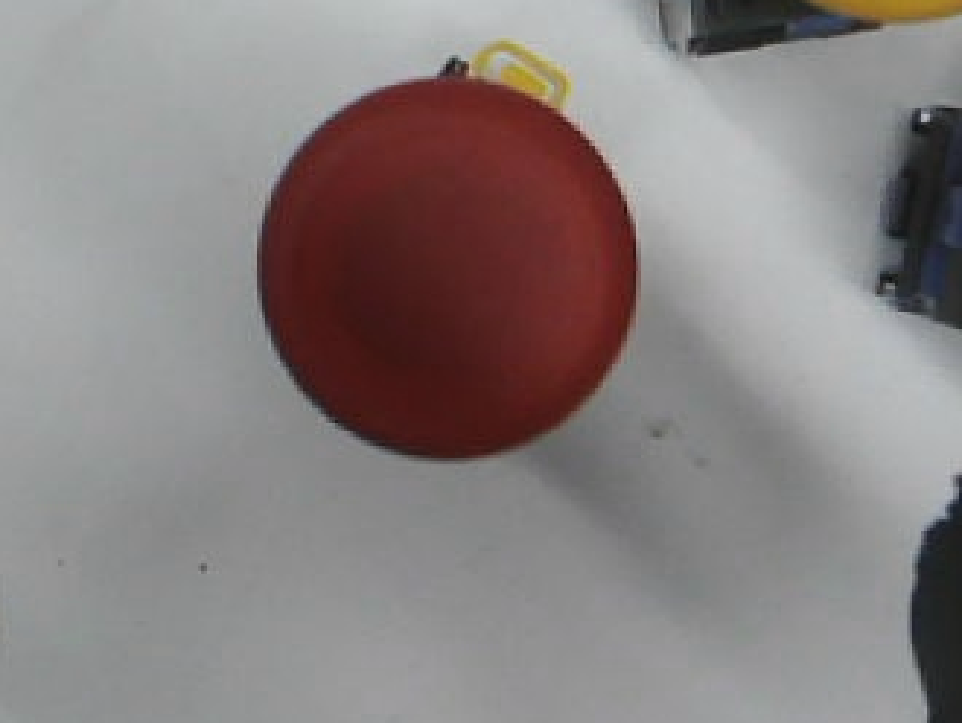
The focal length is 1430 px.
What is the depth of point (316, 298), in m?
0.141
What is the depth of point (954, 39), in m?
0.213
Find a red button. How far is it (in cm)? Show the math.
Position in the image: (444, 237)
Opposite edges: (388, 88), (508, 447)
Apparent size = sqrt((508 - 388)**2 + (447 - 88)**2) = 379 px
Actual size ~ 3.8 cm
Depth = focal length * actual size / apparent size = 1430 * 3.8 / 379 = 14.3 cm
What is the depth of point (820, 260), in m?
0.216
